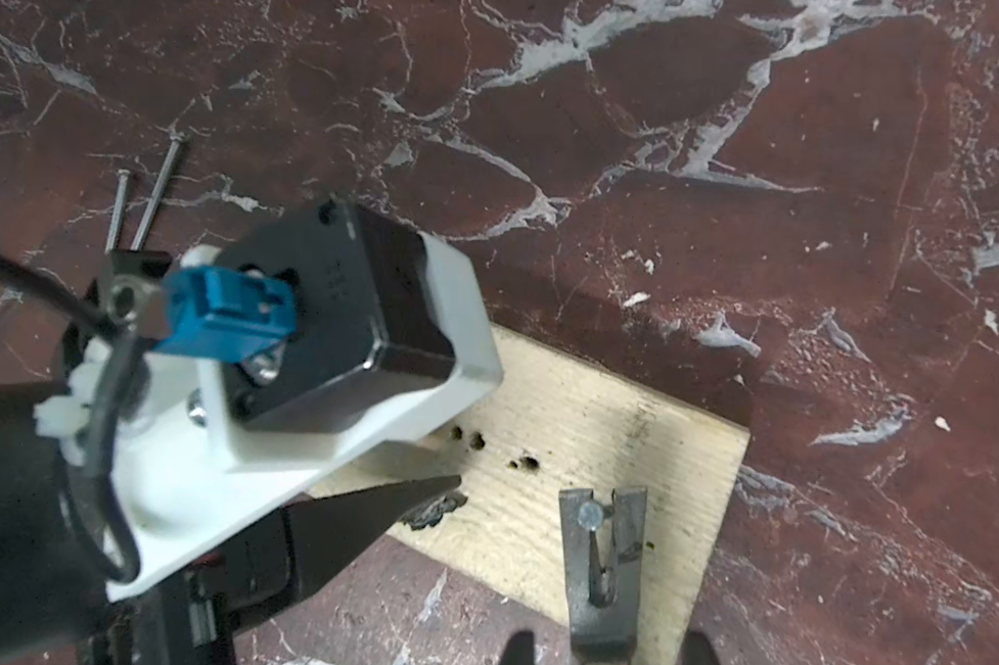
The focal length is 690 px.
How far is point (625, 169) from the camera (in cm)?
29.4
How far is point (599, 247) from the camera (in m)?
0.291
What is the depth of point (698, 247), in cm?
28.3
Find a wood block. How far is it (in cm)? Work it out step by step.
Pixel: (570, 426)
Endpoints: (490, 587), (604, 370)
Span in pixels = √((604 - 490)² + (587 - 370)²) = 245 px
Actual span ≈ 8.1 cm
Distance from the camera = focal length · actual span / span in pixels = 690 · 8.1 / 245 = 22.8 cm
